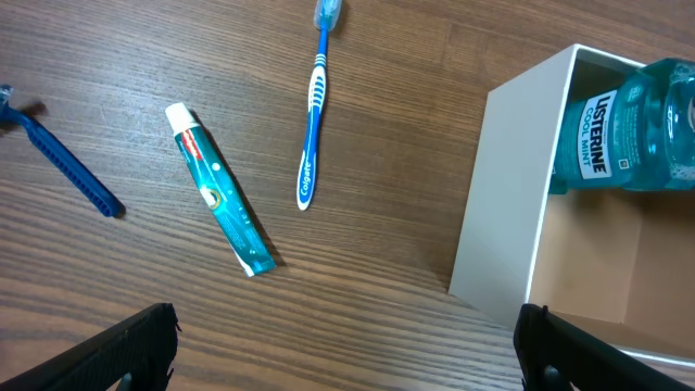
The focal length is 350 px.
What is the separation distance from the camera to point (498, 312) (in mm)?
233

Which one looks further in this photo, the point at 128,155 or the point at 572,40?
the point at 572,40

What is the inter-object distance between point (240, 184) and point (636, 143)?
270mm

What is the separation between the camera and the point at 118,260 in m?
0.27

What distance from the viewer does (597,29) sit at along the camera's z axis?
33.9 centimetres

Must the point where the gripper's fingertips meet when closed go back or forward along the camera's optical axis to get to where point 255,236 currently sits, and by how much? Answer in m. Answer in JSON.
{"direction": "forward", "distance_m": 0.173}

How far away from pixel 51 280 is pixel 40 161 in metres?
0.09

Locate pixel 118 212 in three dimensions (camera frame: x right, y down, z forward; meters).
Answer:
(-0.177, 0.012, 0.271)

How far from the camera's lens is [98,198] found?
263 millimetres

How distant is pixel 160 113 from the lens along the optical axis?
0.909 ft

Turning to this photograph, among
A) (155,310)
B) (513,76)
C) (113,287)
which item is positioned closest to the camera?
(155,310)

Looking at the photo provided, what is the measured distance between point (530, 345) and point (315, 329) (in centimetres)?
22.9

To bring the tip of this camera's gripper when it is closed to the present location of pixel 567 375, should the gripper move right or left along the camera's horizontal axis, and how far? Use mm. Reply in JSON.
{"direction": "right", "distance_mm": 47}

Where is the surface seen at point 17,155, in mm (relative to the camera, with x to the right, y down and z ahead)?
(-247, -31, 261)

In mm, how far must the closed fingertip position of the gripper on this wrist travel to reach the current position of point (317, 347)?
218

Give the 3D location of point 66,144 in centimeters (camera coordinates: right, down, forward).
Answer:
(-21.5, -4.0, 26.6)

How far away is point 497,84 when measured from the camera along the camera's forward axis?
32.1 centimetres

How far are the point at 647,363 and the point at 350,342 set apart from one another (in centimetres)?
29.5

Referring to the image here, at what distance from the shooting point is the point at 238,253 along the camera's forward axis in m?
0.27

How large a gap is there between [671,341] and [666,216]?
0.11 meters

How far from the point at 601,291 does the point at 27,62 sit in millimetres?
523

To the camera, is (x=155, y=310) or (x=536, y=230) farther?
(x=536, y=230)

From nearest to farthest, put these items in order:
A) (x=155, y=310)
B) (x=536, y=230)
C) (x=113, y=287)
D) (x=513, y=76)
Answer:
(x=155, y=310), (x=536, y=230), (x=113, y=287), (x=513, y=76)

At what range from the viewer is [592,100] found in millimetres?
243

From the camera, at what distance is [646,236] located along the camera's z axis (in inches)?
13.02

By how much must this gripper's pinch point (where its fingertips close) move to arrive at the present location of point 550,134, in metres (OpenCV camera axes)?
(0.127, -0.073, 0.123)

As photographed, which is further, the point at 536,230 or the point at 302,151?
the point at 302,151
